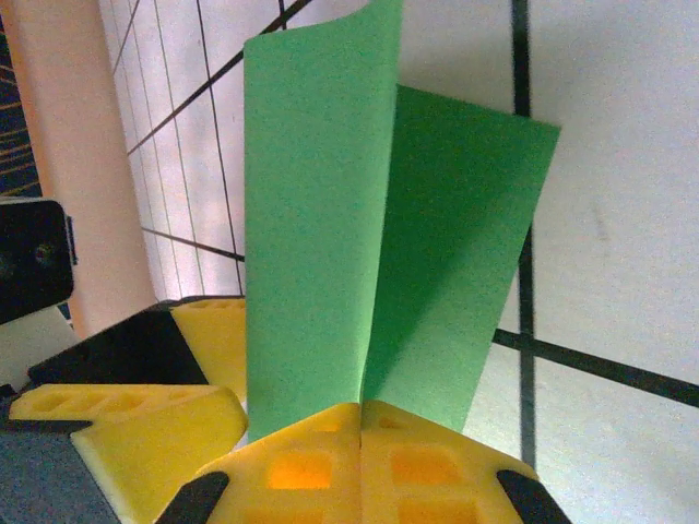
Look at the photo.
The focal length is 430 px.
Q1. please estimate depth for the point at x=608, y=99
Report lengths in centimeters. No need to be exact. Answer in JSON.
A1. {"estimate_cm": 7}

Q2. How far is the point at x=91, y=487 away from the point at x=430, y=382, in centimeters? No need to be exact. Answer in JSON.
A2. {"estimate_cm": 9}

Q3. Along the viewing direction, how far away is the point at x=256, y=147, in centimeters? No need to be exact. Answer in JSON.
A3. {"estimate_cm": 12}

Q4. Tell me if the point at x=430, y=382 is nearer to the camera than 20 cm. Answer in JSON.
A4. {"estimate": true}

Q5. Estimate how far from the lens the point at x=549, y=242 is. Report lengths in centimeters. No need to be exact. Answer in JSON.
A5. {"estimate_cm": 9}

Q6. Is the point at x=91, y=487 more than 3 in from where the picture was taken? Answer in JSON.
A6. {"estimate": true}

